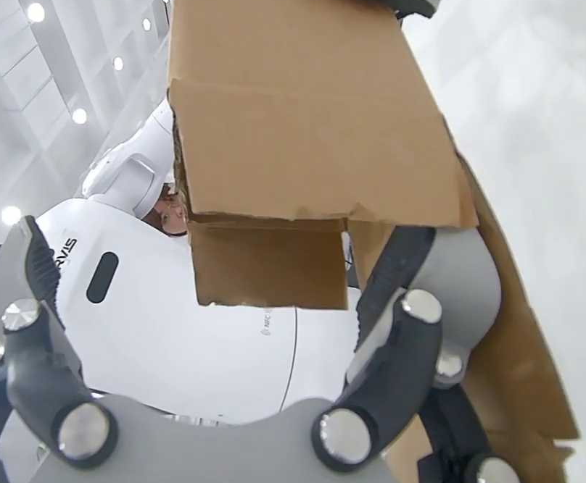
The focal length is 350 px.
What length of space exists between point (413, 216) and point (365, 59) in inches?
1.98

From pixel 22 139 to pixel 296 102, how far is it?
537.5 cm

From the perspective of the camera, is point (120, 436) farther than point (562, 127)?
No

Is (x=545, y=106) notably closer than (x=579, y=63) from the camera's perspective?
No

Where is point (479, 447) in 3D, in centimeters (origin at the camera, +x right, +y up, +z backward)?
(3.9, -4.4, -8.3)

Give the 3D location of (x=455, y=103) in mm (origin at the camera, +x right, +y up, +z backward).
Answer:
(200, 171, -439)

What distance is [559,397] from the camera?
84 mm

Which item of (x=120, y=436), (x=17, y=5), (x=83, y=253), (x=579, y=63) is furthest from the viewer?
(x=17, y=5)

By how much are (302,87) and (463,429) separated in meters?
0.09

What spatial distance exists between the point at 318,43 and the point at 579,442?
0.34 meters

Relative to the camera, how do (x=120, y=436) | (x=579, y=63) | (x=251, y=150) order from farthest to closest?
(x=579, y=63), (x=251, y=150), (x=120, y=436)

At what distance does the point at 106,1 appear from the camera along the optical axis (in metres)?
4.66

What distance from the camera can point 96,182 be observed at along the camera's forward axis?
547 millimetres

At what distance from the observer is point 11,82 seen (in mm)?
3453

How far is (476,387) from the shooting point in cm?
10.2

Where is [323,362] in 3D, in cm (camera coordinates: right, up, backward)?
(3.6, -15.3, -47.3)

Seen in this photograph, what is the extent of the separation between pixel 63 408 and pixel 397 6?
0.519ft

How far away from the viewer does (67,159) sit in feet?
15.08

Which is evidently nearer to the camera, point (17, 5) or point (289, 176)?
point (289, 176)

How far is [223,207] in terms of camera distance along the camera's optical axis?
76 mm

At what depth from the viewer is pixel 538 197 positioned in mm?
319

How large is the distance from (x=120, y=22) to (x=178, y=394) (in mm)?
6685

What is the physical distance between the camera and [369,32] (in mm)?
110
